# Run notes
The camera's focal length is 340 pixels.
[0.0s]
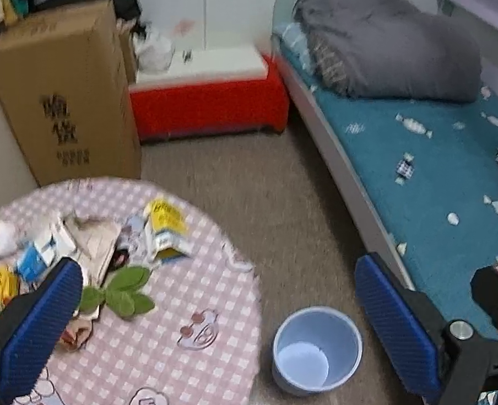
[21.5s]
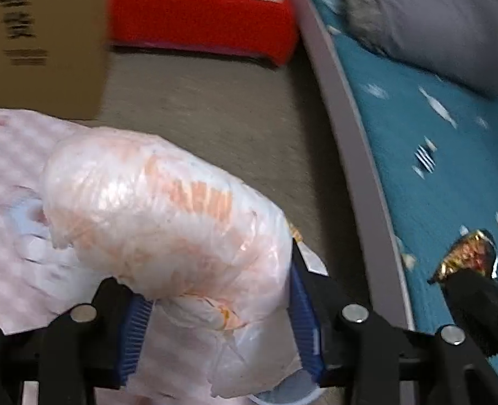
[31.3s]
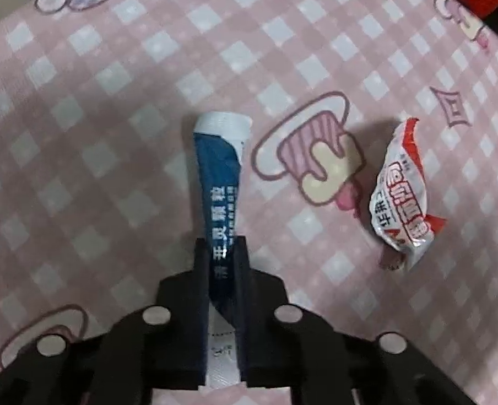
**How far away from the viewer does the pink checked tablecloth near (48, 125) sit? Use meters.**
0.12

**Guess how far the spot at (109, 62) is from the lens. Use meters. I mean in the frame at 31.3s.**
0.12

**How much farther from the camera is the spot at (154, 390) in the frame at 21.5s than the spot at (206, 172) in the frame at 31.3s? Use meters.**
0.13

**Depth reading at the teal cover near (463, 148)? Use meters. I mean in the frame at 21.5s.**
0.95

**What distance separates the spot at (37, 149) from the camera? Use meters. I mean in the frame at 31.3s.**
0.12

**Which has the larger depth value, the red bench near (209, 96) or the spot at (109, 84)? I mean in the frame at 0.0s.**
red bench near (209, 96)

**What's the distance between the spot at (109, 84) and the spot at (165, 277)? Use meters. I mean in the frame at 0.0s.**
0.85

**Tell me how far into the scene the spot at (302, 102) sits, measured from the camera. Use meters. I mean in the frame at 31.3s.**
0.14

